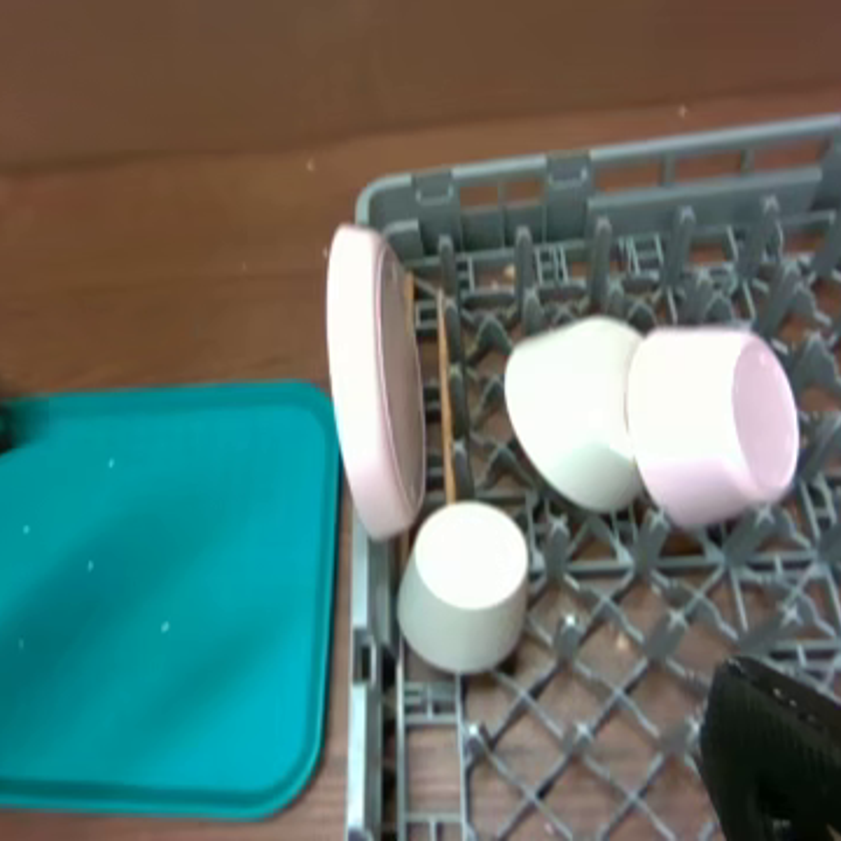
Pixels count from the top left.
To line the gripper up with the small white cup near 470,552, it needs to move 6 cm right.
The fingertips would draw level with the small white cup near 470,552 after a forward move of 25 cm.
